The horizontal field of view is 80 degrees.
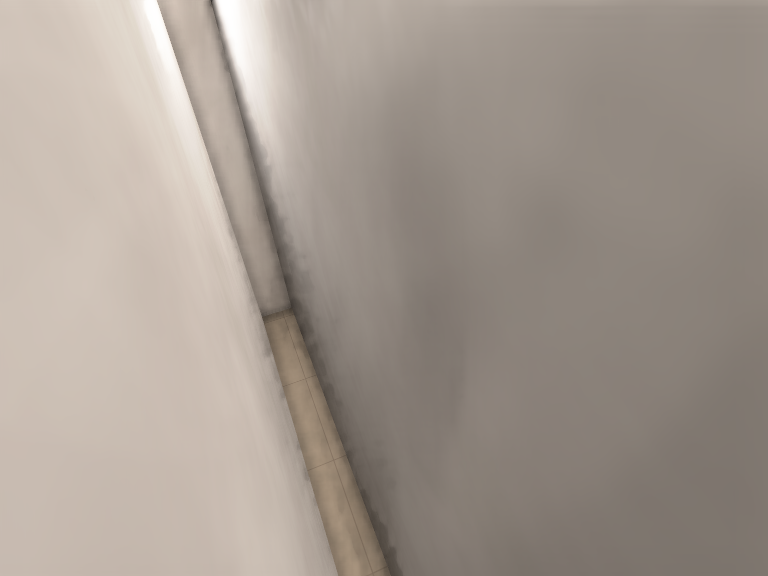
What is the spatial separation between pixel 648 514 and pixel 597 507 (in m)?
0.04

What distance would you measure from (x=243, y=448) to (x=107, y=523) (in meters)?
0.21

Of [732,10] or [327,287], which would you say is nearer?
[732,10]

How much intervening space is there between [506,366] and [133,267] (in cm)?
18.6

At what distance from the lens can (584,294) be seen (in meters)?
0.17

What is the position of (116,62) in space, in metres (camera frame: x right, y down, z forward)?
(-0.150, -0.127, 0.259)

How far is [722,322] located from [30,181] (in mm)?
170

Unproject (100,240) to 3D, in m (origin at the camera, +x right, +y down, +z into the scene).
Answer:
(-0.081, -0.014, 0.131)

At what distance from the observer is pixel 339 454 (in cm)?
171.6

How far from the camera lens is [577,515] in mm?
227

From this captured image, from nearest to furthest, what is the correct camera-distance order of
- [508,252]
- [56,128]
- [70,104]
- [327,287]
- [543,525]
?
[56,128]
[70,104]
[508,252]
[543,525]
[327,287]

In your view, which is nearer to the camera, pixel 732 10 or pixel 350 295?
pixel 732 10

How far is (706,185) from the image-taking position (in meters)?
0.12

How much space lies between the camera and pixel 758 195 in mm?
106

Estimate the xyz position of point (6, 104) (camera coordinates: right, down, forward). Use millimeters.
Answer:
(-80, -39, 97)

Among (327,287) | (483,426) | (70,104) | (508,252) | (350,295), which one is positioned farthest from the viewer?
(327,287)

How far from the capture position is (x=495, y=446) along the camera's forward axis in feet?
0.99

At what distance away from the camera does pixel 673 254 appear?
13.1cm

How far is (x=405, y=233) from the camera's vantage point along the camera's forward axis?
344mm

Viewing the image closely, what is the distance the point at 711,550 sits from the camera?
0.15 meters

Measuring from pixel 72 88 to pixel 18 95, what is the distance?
0.181ft

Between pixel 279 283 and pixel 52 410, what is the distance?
214.3 cm

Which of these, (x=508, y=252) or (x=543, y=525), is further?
(x=543, y=525)
